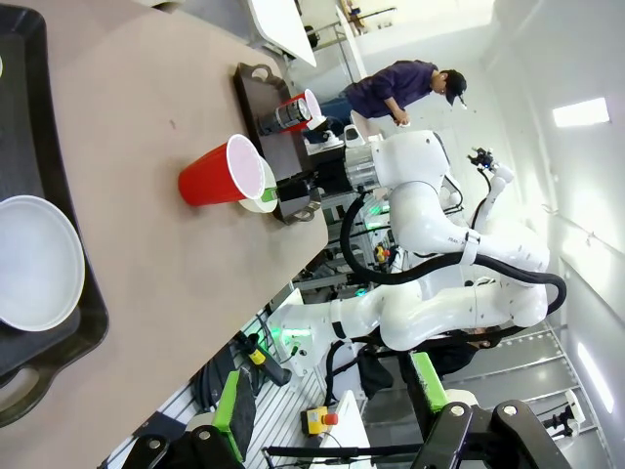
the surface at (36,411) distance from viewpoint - 25.3 centimeters
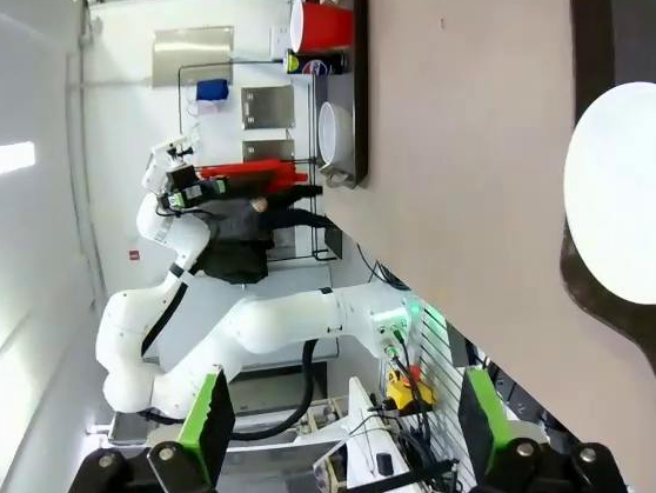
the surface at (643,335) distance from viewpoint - 20.4 centimeters
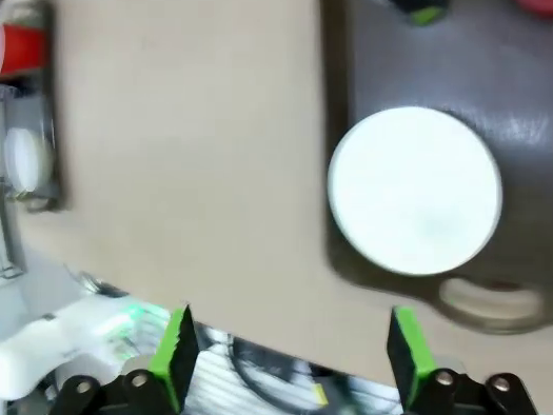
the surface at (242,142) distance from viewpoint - 37.0 centimeters
